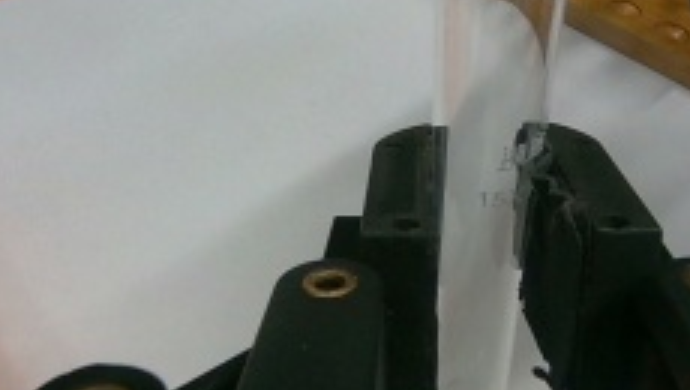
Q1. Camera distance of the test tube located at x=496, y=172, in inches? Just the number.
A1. 3.3

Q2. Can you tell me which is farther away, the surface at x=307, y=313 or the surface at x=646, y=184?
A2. surface at x=646, y=184

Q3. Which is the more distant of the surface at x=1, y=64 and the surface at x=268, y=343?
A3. surface at x=1, y=64

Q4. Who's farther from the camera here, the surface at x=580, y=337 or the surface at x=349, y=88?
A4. surface at x=349, y=88

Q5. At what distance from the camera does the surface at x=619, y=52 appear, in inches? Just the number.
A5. 13.6

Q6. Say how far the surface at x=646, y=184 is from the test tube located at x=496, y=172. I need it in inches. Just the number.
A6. 8.9

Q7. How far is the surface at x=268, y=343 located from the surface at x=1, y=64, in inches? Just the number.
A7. 12.9

